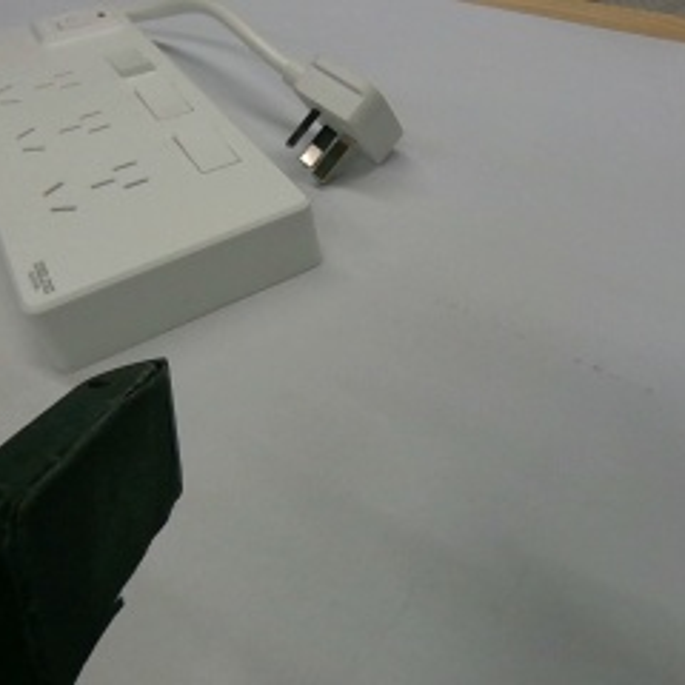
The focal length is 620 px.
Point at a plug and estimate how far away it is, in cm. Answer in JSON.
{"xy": [352, 109], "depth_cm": 21.7}
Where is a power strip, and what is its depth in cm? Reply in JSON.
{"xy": [152, 218], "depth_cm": 18.6}
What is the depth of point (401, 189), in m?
0.235
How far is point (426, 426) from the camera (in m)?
0.160
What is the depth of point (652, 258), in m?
0.204
